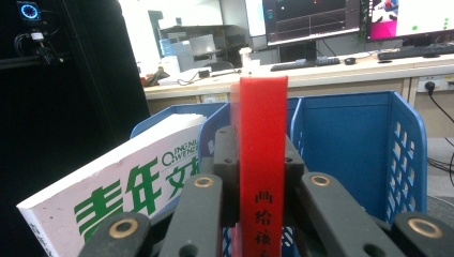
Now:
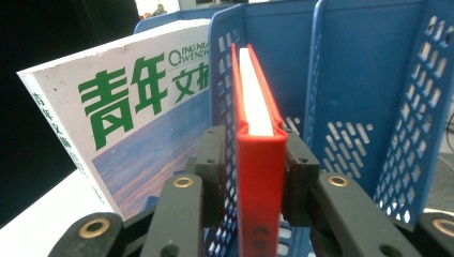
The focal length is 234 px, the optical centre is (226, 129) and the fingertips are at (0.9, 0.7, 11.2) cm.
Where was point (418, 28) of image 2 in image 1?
[388, 126]
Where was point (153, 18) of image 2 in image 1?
[148, 120]
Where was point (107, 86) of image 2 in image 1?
[102, 200]
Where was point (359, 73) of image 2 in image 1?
[343, 162]
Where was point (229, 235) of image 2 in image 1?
out of view
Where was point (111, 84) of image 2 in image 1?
[106, 197]
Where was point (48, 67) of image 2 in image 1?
[46, 199]
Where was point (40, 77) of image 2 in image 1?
[38, 210]
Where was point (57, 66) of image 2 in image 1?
[55, 196]
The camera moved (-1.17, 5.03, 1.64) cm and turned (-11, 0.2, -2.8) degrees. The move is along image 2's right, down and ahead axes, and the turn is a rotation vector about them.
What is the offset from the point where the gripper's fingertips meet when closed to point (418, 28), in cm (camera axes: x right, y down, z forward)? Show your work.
In image 1: (388, 126)
Lens distortion: small
Without the rotation = (388, 126) rotated by (11, -0.2, 2.8) degrees = (391, 89)
Shift in y = 89 - 28 = 61 px
Pixels from centre = 89 - 129 = -40 px
Depth = (focal length * move down - pixels from centre * move ahead) / shift = (234 * 5.03 - (-40) * 1.64) / 61 = (1177.02 - (-65.6)) / 61 = 1242.62 / 61 = 20.4 cm
Right of the camera ≈ 16.9 cm
Down from the camera ≈ -8.9 cm
Offset = (right, down, depth) - fingertips = (16.9, -8.9, 20.4) - (0.9, 0.7, 11.2) = (16.0, -9.6, 9.2) cm
Would closing now pinch that exact spot? no
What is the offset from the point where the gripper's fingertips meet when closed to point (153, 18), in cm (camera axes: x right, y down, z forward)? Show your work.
In image 1: (148, 120)
Lens distortion: small
Without the rotation = (148, 120) rotated by (11, -0.2, 2.8) degrees = (147, 70)
Shift in y = 70 - 18 = 52 px
Pixels from centre = 70 - 129 = -59 px
Depth = (focal length * move down - pixels from centre * move ahead) / shift = (234 * 5.03 - (-59) * 1.64) / 52 = (1177.02 - (-96.76)) / 52 = 1273.78 / 52 = 24.5 cm
Right of the camera = (x - centre x) * depth / focal length = (153 - 226) * 24.5 / 234 = -7.6 cm
Down from the camera = (y - centre y) * depth / focal length = (18 - 129) * 24.5 / 234 = -11.6 cm
Offset = (right, down, depth) - fingertips = (-7.6, -11.6, 24.5) - (0.9, 0.7, 11.2) = (-8.5, -12.3, 13.3) cm
Would closing now pinch that exact spot? no
